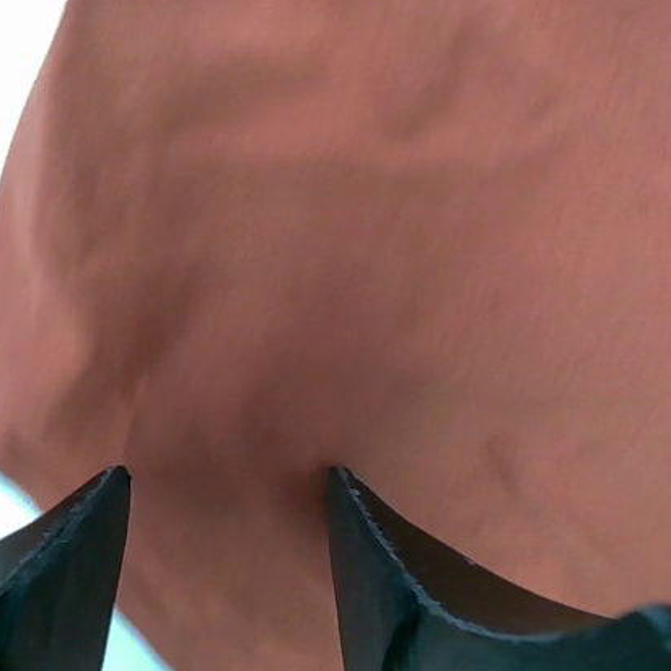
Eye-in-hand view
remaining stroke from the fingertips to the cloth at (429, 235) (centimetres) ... 3.4
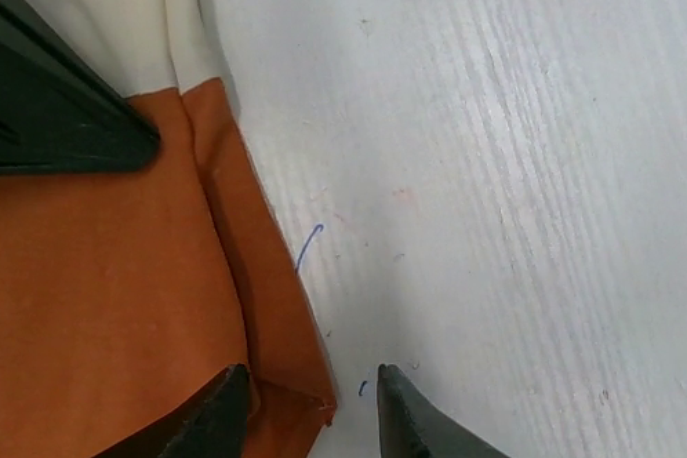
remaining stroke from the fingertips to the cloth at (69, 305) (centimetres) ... 3.0
